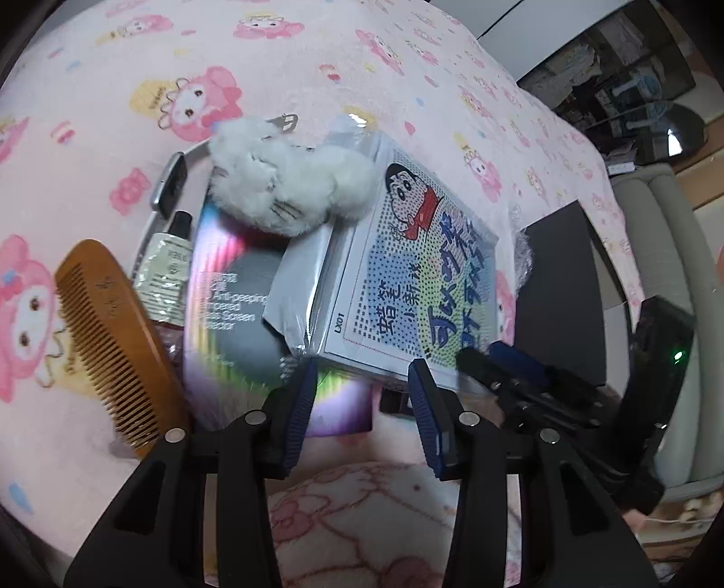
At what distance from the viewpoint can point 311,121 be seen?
0.18 metres

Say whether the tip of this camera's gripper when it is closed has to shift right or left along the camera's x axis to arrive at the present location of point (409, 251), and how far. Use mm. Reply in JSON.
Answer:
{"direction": "right", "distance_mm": 29}

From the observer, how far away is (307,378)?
10.1cm

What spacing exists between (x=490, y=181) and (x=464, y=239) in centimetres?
17.4

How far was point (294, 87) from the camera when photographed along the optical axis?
181 mm

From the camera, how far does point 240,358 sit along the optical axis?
121 millimetres

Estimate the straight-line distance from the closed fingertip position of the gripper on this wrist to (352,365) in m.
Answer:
0.009

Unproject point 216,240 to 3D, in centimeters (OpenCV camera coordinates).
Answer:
(-7.4, -2.8, 12.7)

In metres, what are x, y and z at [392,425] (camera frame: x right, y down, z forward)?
(0.020, 0.083, 0.163)

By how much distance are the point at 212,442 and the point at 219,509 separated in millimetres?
28

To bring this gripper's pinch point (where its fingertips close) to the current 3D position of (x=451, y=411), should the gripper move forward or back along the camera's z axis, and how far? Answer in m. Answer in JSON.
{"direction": "back", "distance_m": 0.050}

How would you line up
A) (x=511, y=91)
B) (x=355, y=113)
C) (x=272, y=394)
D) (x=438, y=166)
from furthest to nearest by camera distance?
(x=511, y=91)
(x=438, y=166)
(x=355, y=113)
(x=272, y=394)

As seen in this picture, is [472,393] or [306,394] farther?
[472,393]

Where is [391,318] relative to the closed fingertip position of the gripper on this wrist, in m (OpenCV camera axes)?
(0.016, -0.023, 0.011)

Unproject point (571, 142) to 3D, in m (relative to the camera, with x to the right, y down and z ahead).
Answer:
(0.844, -0.615, 0.742)

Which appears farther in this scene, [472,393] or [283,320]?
[472,393]

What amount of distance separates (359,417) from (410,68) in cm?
43.0

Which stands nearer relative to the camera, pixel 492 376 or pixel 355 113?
pixel 492 376

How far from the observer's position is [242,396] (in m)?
0.12

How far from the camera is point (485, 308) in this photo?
0.686 ft

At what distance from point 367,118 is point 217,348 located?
8.82 inches

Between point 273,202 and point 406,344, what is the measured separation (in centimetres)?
9.7

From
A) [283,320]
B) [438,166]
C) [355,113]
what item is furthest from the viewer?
[438,166]

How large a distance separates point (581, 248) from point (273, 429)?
319mm

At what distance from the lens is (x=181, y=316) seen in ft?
0.39

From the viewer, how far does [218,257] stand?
0.13 metres

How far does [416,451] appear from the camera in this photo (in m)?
0.17
